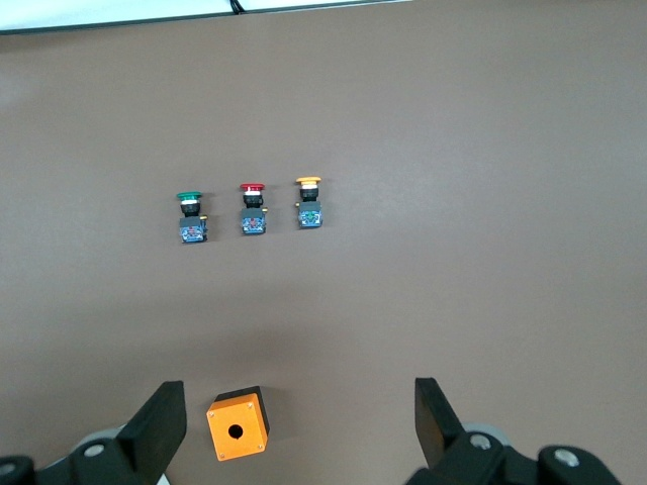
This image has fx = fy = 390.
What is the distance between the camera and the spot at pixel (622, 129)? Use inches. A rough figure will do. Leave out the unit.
25

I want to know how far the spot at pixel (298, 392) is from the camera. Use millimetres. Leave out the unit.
644

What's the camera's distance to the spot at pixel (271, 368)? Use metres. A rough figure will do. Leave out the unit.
0.64

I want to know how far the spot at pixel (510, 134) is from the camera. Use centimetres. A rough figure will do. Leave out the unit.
63

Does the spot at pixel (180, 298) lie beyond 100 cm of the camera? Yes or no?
no

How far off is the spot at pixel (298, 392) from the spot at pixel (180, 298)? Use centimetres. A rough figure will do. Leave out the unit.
25

